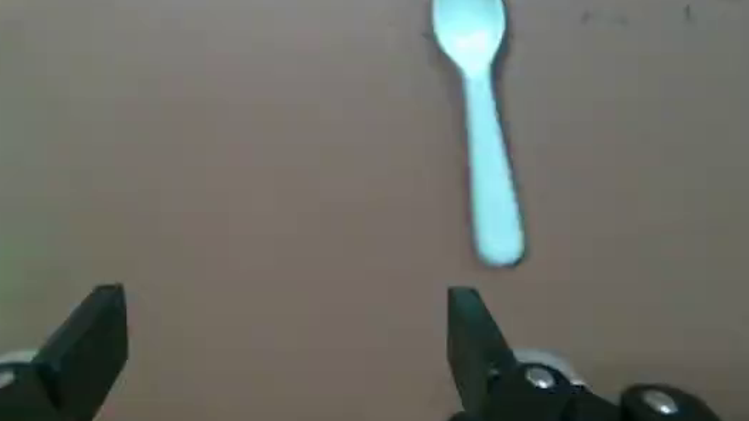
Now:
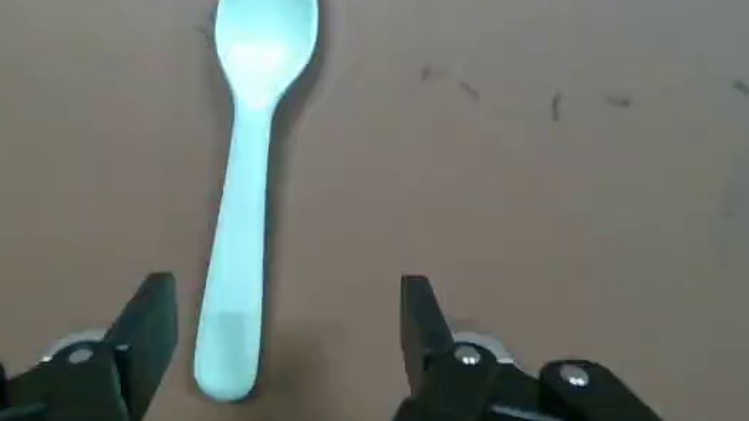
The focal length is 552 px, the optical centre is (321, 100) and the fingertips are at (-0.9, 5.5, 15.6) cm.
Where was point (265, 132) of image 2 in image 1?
[486, 85]
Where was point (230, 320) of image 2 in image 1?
[497, 209]
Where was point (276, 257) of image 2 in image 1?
[515, 157]
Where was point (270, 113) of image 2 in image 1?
[486, 73]
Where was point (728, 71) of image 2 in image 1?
out of view
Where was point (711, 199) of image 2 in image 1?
out of view
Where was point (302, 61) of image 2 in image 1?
[499, 36]
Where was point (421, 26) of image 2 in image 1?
out of view
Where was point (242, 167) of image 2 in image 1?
[477, 107]
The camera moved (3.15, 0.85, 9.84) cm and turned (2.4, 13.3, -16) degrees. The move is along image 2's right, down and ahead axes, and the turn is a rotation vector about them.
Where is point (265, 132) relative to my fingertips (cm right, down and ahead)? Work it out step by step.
Match in image 1: (486, 85)
Lens distortion: small
Corrected for the turn = (486, 85) rotated by (-2.4, -13.3, 16) degrees = (350, 135)
Shift in x = 350 - 265 = 85 px
Pixels from centre = 350 - 321 = 29 px
Depth = (focal length × move right - pixels from centre × move ahead) / shift = (552 × 3.15 - 29 × 9.84) / 85 = (1738.8 - 285.36) / 85 = 1453.44 / 85 = 17.1 cm
Right of the camera = (x - centre x) × depth / focal length = (265 - 321) × 17.1 / 552 = -1.7 cm
Down from the camera = (y - centre y) × depth / focal length = (132 - 100) × 17.1 / 552 = 1.0 cm
From the fingertips = (right, down, depth) - fingertips = (-1.7, 1.0, 17.1) - (-0.9, 5.5, 15.6) = (-0.8, -4.5, 1.5) cm
Between the fingers? no
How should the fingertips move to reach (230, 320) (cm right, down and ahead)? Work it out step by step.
Match in image 1: (497, 209)
Lens distortion: small
Corrected for the turn = (497, 209) rotated by (-2.4, -13.3, 16) degrees = (328, 254)
Shift in x = 328 - 230 = 98 px
Pixels from centre = 328 - 321 = 7 px
Depth = (focal length × move right - pixels from centre × move ahead) / shift = (552 × 3.15 - 7 × 9.84) / 98 = (1738.8 - 68.88) / 98 = 1669.92 / 98 = 17.0 cm
Right of the camera = (x - centre x) × depth / focal length = (230 - 321) × 17.0 / 552 = -2.8 cm
Down from the camera = (y - centre y) × depth / focal length = (320 - 100) × 17.0 / 552 = 6.8 cm
From the fingertips = (right, down, depth) - fingertips = (-2.8, 6.8, 17.0) - (-0.9, 5.5, 15.6) = (-1.9, 1.3, 1.4) cm
Between the fingers? maybe
